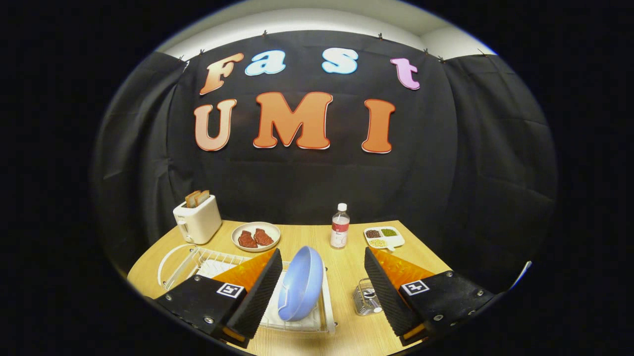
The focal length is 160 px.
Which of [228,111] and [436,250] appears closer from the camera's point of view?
[228,111]

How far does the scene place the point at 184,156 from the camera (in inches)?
26.03

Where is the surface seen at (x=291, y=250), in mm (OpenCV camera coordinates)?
(-98, 262, 514)

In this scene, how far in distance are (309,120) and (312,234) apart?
1.814 ft

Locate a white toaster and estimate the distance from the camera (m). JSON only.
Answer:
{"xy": [198, 219], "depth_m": 0.437}

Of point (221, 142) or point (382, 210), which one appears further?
point (382, 210)

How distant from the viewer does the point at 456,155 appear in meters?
0.662

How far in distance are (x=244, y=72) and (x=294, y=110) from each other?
40.1 cm

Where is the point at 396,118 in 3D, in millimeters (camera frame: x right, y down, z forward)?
(371, -368, 662)

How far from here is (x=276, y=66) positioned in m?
0.560

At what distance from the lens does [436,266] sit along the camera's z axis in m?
0.363

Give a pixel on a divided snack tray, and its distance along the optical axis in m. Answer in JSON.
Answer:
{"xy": [384, 237], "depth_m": 0.559}

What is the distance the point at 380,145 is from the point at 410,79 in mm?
510

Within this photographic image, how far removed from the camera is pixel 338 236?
0.508 m

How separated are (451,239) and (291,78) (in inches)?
51.19

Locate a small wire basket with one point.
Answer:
(365, 298)

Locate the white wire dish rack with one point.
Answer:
(218, 261)

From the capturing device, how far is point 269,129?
659 millimetres

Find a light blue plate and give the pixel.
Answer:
(300, 284)

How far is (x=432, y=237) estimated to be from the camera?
789mm

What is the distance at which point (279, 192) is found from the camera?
73.7cm

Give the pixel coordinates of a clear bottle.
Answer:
[339, 226]
